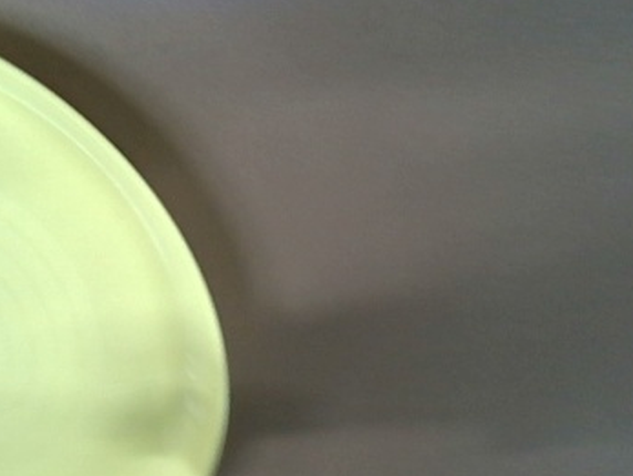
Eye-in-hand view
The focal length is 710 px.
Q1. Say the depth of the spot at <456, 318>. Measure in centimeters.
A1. 18.5

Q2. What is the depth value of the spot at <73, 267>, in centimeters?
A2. 16.8

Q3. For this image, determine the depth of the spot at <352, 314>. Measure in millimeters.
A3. 183

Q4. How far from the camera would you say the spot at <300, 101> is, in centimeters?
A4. 16.1

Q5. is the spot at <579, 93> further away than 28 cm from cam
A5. no

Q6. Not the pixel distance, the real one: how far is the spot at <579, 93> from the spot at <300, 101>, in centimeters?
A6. 6.1

